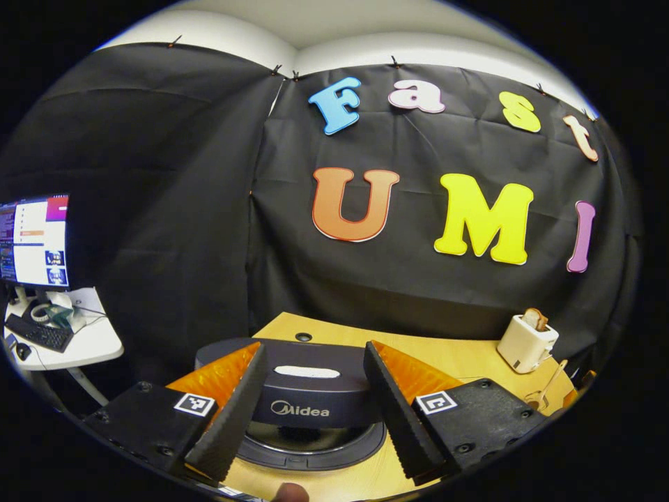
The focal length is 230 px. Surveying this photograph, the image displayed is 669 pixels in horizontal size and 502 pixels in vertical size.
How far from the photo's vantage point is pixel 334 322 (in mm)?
786

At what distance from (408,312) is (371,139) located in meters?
0.72

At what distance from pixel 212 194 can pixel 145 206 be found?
0.27 metres

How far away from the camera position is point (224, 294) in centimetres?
83.6

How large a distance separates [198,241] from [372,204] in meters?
0.66

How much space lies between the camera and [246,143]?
32.23 inches

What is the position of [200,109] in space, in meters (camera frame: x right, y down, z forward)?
(-0.516, -0.648, 0.580)

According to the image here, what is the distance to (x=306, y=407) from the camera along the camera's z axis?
10.9cm

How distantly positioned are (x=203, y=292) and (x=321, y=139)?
0.87 meters

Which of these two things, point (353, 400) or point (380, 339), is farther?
point (380, 339)

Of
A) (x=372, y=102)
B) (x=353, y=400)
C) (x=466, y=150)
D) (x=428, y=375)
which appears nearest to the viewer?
(x=428, y=375)

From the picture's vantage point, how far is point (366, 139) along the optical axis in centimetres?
73.7

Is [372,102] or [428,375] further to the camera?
[372,102]

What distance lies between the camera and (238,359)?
0.11 metres

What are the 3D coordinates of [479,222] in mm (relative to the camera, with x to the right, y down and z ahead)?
(448, -99, 573)

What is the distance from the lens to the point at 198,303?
0.75 metres

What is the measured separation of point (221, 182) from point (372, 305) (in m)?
0.78

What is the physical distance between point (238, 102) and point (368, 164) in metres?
0.68

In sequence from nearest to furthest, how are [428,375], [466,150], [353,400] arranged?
1. [428,375]
2. [353,400]
3. [466,150]

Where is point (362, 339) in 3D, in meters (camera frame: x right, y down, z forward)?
(0.095, 0.323, 0.662)

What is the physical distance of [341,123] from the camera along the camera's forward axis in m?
0.78

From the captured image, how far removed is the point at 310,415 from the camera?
0.11 metres

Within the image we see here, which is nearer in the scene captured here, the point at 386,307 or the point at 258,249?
the point at 386,307
